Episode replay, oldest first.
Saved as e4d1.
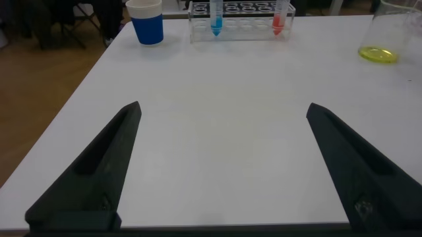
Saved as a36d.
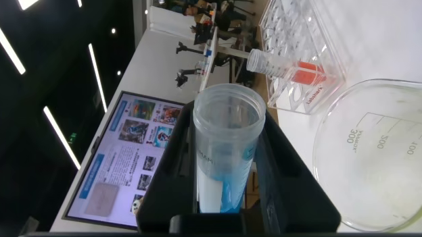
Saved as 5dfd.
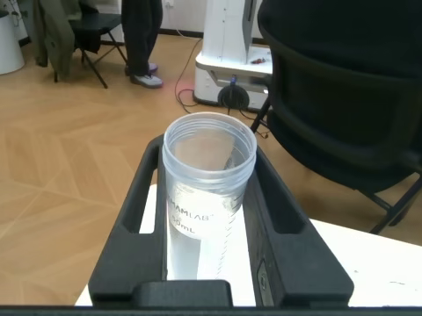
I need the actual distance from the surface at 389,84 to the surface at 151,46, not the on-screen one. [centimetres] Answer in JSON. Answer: {"answer_cm": 167}
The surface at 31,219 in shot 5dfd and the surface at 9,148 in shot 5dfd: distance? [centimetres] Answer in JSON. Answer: {"answer_cm": 58}
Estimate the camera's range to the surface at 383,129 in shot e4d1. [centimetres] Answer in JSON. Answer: {"answer_cm": 30}
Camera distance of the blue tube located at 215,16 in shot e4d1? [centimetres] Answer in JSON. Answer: {"answer_cm": 48}
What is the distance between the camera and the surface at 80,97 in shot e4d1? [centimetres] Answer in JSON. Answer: {"answer_cm": 37}
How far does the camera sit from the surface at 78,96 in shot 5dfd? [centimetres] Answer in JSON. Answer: {"answer_cm": 193}
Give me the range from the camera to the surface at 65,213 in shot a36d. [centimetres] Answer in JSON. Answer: {"answer_cm": 237}
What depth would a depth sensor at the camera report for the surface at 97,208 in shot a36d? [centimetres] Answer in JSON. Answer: {"answer_cm": 245}
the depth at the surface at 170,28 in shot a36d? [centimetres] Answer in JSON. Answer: {"answer_cm": 476}
